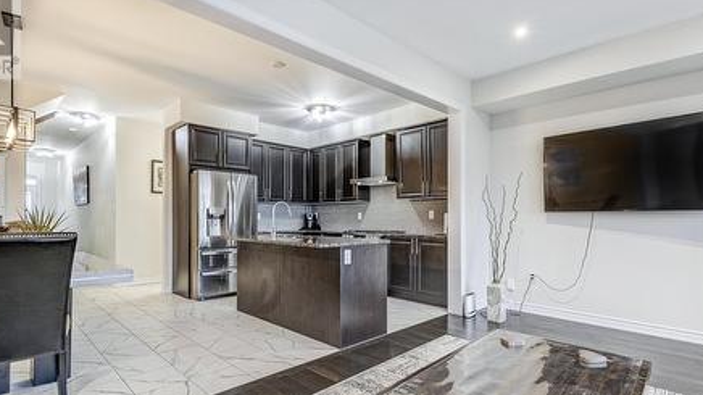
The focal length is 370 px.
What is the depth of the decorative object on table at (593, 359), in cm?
172.2
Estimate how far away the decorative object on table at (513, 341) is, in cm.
199.1
